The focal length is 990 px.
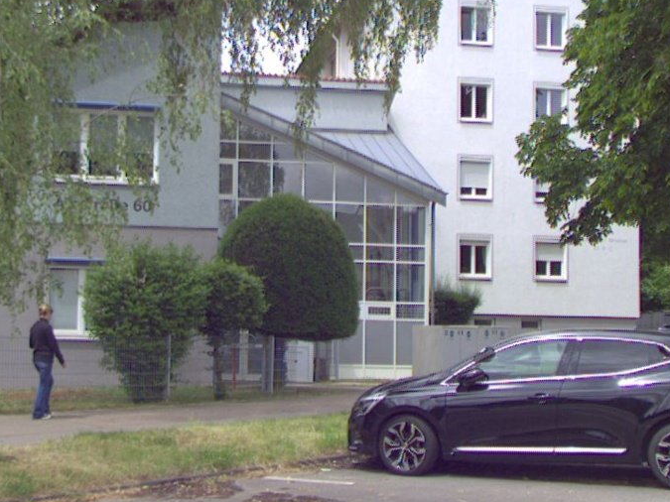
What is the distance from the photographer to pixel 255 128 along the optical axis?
27631 mm

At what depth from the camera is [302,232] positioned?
64.5 ft

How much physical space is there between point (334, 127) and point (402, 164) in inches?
148

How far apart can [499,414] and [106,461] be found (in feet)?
12.6

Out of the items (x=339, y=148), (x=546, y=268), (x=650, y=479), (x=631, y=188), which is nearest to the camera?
(x=650, y=479)

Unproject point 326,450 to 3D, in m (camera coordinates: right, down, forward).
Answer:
(-0.12, 2.18, 11.11)

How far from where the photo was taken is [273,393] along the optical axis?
18450 millimetres

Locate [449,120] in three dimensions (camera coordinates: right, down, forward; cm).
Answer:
(382, -427, 3454)

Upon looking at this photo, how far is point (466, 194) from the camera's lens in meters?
34.4

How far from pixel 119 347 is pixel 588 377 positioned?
944 centimetres

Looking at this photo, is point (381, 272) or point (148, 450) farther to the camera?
point (381, 272)

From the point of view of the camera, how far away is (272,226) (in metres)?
19.7

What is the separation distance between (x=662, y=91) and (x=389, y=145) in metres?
8.16

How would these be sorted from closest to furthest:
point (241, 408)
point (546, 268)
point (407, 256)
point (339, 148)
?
point (241, 408), point (339, 148), point (407, 256), point (546, 268)

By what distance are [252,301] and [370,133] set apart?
1540cm

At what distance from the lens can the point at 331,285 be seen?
19730 millimetres

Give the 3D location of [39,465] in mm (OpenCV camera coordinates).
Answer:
(-2746, 1924, 8860)

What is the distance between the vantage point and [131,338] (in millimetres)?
16608

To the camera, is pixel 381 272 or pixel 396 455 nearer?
pixel 396 455

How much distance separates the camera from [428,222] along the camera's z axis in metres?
27.9

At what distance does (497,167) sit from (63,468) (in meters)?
27.5

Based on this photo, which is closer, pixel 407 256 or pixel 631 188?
pixel 631 188

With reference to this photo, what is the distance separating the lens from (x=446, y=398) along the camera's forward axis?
389 inches
